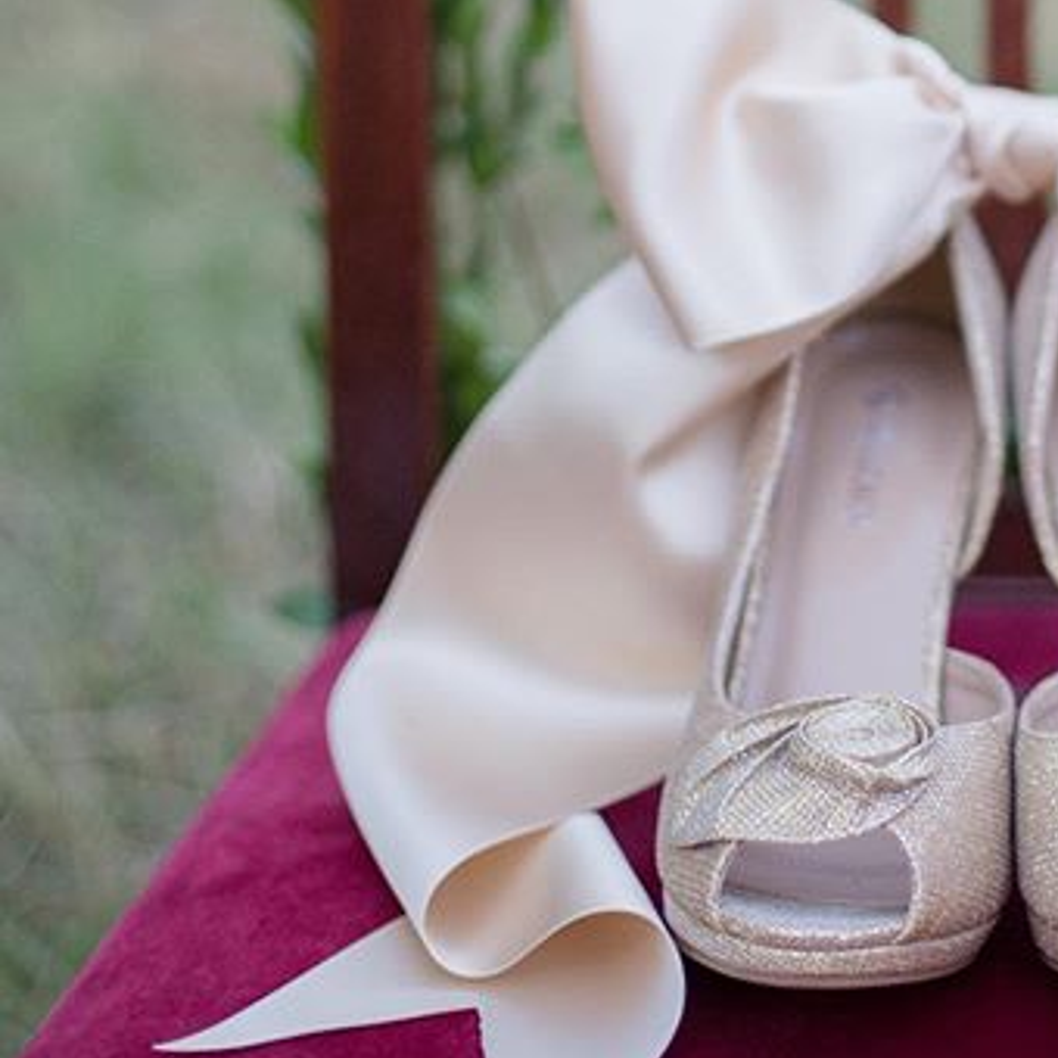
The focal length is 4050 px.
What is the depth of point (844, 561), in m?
1.029
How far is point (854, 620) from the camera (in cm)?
100.7
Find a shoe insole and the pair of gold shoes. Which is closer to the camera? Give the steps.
Shoe insole: pixel (857, 580), depth ≈ 102.1 cm
Pair of gold shoes: pixel (928, 732), depth ≈ 89.7 cm
Depths: 89.7 < 102.1
Closer: pair of gold shoes
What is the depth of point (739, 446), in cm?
105.4
